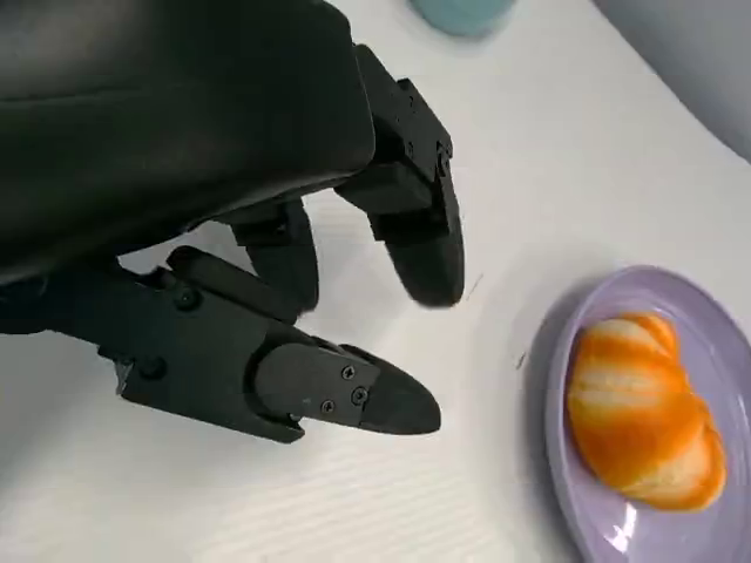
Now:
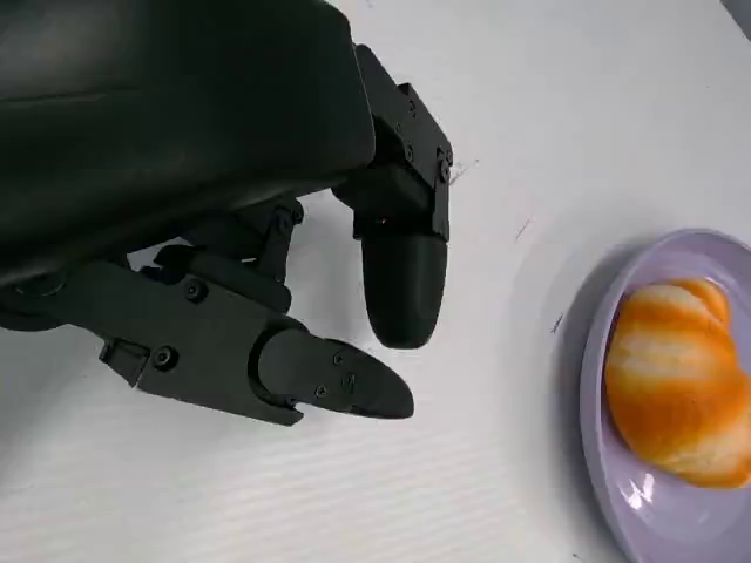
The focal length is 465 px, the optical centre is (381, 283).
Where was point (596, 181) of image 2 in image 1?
[548, 226]
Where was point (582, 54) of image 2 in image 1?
[527, 113]
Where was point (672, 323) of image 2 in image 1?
[624, 354]
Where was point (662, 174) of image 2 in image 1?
[608, 217]
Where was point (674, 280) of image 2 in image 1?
[625, 315]
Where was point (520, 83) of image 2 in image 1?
[472, 141]
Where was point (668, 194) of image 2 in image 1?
[614, 235]
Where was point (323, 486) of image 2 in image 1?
[301, 530]
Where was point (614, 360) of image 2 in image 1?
[574, 393]
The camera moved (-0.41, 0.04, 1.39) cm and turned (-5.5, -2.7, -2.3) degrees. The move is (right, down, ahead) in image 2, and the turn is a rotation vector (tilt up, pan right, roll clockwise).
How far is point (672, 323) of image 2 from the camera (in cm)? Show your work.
Same point in image 1: (624, 354)
Lens distortion: small
Corrected for the turn = (624, 354) rotated by (5.5, 2.7, 2.3) degrees = (647, 320)
Shift in x = 647 - 672 = -25 px
Pixels from centre = 647 - 381 = 266 px
Depth = (focal length * move right - pixels from centre * move ahead) / shift = (465 * (-0.41) - 266 * 1.39) / (-25) = (-190.65 - 369.74) / (-25) = -560.39 / (-25) = 22.4 cm
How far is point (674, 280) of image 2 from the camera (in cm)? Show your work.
Same point in image 1: (625, 315)
Lens distortion: small
Corrected for the turn = (625, 315) rotated by (5.5, 2.7, 2.3) degrees = (652, 281)
Shift in x = 652 - 674 = -22 px
Pixels from centre = 652 - 381 = 271 px
Depth = (focal length * move right - pixels from centre * move ahead) / shift = (465 * (-0.41) - 271 * 1.39) / (-22) = (-190.65 - 376.69) / (-22) = -567.34 / (-22) = 25.8 cm
